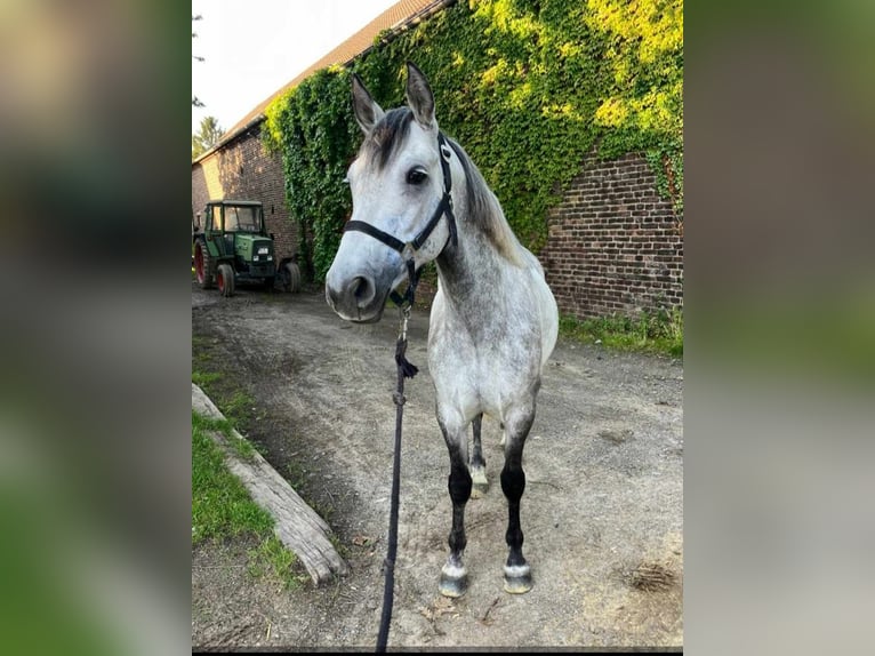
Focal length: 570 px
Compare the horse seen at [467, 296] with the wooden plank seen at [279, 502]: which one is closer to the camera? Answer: The closer one is the horse.
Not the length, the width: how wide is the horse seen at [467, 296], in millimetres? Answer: Close to 657 millimetres.
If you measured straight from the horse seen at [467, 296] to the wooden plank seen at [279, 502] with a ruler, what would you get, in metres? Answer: That's roughly 1.248 metres.
